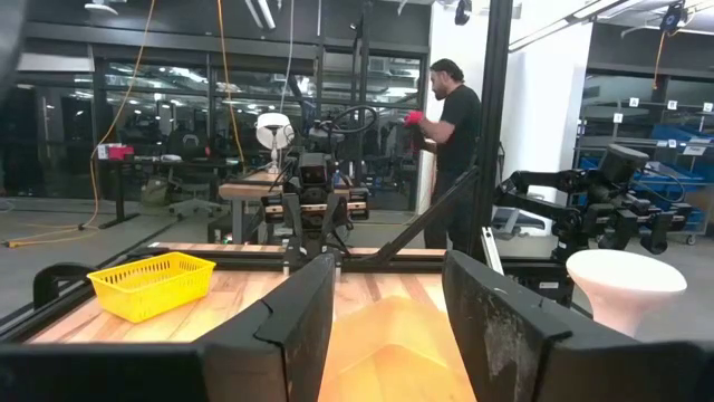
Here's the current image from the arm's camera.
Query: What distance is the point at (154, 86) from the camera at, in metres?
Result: About 4.49 m
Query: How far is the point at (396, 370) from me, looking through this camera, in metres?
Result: About 0.44 m
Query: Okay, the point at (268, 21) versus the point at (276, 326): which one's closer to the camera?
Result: The point at (276, 326)
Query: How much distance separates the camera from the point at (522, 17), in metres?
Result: About 4.22 m
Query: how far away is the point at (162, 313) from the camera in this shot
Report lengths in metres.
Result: About 0.55 m
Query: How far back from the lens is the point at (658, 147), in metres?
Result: About 4.60 m
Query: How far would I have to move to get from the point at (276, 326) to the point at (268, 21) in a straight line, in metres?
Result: About 5.09 m
